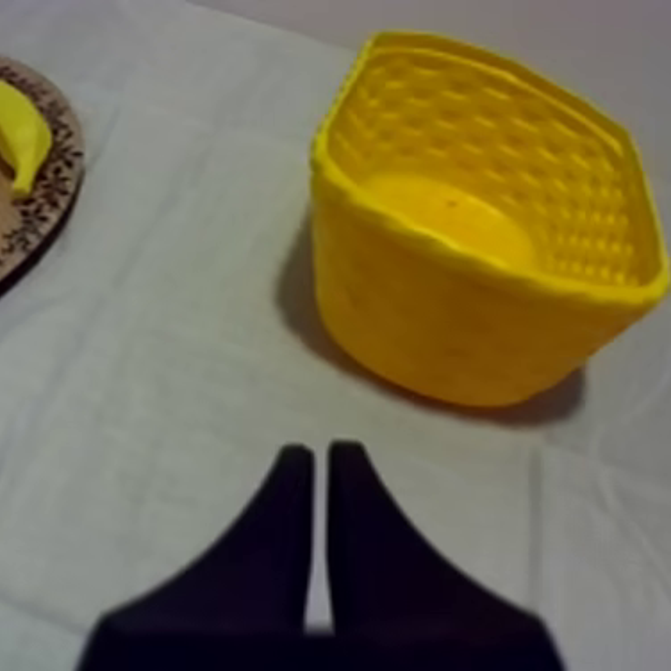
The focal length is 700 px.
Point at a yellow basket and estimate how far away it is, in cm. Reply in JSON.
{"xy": [493, 265], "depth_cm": 26.6}
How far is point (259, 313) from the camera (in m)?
0.35
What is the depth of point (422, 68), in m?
0.41
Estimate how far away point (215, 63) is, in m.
0.51
